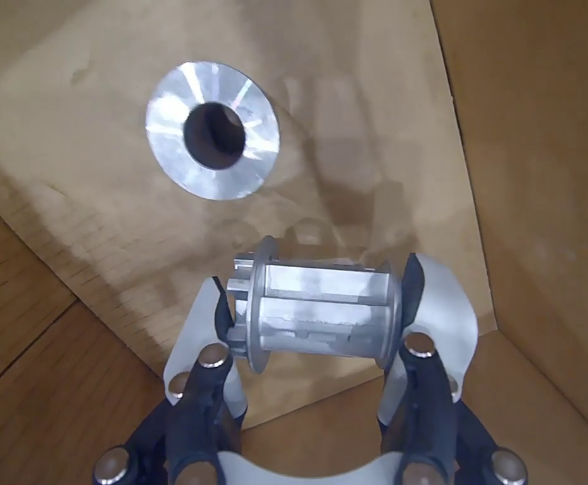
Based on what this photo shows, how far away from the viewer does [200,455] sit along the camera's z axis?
61mm

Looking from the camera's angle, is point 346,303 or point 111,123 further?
point 111,123

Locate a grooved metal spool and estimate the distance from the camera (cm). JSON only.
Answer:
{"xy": [325, 318], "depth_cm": 10.4}

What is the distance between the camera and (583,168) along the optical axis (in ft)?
0.27

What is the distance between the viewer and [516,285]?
0.15 meters

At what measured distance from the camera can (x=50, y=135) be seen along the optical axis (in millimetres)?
149

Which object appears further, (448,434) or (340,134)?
(340,134)

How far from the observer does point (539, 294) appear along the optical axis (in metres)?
0.13

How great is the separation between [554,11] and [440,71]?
2.71 inches

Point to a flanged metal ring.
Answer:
[211, 130]

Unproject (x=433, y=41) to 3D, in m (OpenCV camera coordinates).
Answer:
(0.061, -0.088, 0.134)

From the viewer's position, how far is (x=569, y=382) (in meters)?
0.13

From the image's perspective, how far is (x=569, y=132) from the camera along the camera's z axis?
0.08 metres

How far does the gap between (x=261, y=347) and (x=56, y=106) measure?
0.456 feet

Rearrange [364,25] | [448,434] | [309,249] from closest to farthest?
[448,434] < [364,25] < [309,249]

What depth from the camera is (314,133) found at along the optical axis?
0.15m

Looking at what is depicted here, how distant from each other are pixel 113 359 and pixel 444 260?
0.20 m

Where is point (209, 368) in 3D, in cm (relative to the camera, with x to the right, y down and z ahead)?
(-2.3, 3.6, 8.4)

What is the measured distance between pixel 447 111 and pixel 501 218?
0.06m
